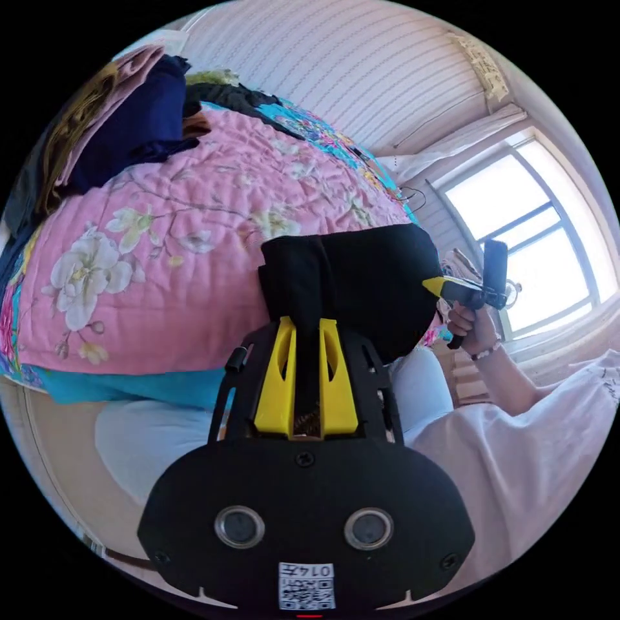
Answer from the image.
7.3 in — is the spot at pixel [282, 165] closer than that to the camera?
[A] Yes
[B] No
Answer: B
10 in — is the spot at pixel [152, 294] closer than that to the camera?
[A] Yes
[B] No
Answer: A
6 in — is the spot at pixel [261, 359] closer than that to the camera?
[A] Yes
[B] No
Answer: A
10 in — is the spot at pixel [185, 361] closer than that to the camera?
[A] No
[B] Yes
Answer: B
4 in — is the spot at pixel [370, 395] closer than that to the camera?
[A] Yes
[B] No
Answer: A
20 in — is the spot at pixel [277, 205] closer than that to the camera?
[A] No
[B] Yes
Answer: B
